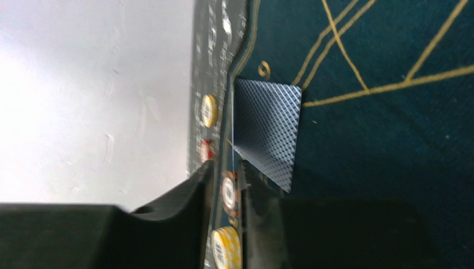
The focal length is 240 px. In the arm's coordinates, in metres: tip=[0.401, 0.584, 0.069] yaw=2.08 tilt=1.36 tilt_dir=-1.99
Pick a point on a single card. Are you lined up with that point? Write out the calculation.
Single card: pixel (269, 131)
Spot straight below the gripper: (274, 163)
Gap right in the image: about -0.005 m
Gap up in the image: about 0.021 m
Image right, in the arm's axes = (cos(yaw), sin(yaw)) = (cos(2.08), sin(2.08)) = (-0.487, 0.873)
Image up, in the arm's axes = (-sin(yaw), cos(yaw)) = (-0.873, -0.487)
Move = gap right * image right + gap up * image up = -0.005 * (-0.487, 0.873) + 0.021 * (-0.873, -0.487) = (-0.016, -0.015) m
Target = tip + move = (0.401, 0.584) + (-0.016, -0.015) = (0.385, 0.569) m
Distance to move = sqrt((-0.016)^2 + (-0.015)^2) = 0.022 m
Lined up (within 0.02 m)? 0.022 >= 0.02, so no
